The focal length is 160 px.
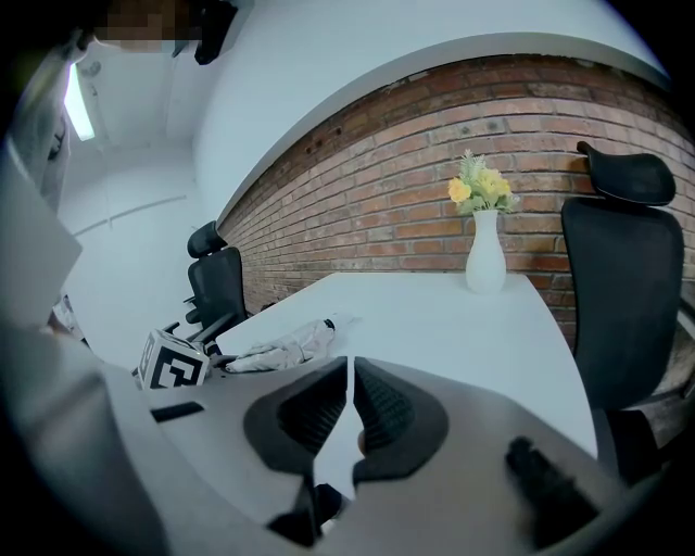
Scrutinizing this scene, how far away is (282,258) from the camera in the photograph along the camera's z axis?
115.4cm

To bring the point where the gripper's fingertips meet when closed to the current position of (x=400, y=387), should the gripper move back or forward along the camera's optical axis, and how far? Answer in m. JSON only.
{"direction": "back", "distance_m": 0.036}

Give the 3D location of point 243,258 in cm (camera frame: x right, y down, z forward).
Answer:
(-123.7, -21.6, 171.2)

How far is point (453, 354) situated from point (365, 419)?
0.217 meters

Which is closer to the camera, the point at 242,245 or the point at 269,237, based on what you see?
the point at 269,237

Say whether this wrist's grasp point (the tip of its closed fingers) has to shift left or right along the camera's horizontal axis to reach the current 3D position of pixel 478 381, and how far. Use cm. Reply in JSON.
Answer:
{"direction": "right", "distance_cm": 18.5}

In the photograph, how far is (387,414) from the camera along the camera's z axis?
7.0 cm

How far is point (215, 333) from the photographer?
1.660ft

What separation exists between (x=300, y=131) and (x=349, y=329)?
0.818 meters

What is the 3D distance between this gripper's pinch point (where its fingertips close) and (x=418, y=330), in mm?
256

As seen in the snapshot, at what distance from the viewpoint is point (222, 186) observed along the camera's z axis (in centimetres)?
113.5

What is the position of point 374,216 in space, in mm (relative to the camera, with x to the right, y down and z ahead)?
(96, -242, 626)

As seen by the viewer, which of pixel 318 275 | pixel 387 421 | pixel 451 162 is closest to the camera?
pixel 387 421

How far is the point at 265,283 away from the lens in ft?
5.041

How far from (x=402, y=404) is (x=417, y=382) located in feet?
0.051

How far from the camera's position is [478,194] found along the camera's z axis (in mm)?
276

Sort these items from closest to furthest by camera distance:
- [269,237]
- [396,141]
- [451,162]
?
[451,162] → [396,141] → [269,237]

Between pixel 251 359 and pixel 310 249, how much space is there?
77.2cm

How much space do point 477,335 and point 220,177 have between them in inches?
75.26

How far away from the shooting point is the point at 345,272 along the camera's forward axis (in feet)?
2.709

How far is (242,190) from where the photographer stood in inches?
40.89

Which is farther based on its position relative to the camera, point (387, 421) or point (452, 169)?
point (452, 169)

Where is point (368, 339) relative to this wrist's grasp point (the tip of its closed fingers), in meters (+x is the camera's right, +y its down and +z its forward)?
(0.045, 0.074, 0.216)

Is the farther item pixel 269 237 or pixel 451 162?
pixel 269 237

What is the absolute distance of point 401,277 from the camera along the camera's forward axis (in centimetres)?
60.0

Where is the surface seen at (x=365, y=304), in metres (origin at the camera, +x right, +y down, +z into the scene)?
(0.044, 0.078, 0.465)

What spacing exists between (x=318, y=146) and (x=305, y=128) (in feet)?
0.332
